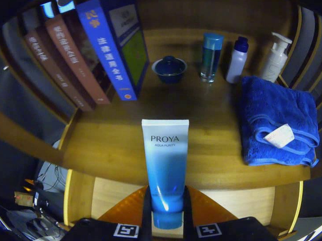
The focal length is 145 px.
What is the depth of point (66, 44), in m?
0.140
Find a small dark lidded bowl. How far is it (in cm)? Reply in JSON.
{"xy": [169, 68], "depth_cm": 28.3}
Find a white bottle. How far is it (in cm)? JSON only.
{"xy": [238, 60], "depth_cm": 24.0}
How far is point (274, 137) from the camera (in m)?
0.171
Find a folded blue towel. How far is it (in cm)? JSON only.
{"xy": [276, 116], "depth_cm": 18.5}
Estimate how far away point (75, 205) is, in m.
0.239
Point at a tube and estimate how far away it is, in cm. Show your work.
Position in the image: (165, 160)
Endpoints: (147, 174), (185, 174)
Size in pixels = 185 - 147 = 38 px
Physical size: about 3.0 cm
Depth = focal length * physical size / size in pixels = 145 * 3.0 / 38 = 11.4 cm
